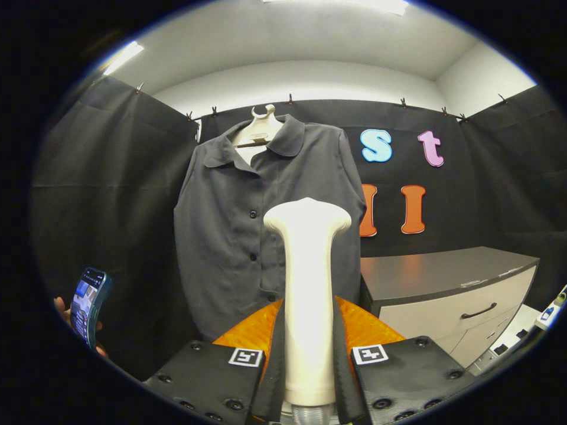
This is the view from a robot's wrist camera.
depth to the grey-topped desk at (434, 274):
327 mm.
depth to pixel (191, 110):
1529 mm.
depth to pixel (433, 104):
1177 mm.
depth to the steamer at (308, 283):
115 mm.
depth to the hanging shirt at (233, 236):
432 mm.
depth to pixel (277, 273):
391 mm.
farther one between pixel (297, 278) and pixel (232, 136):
Pixel (232, 136).
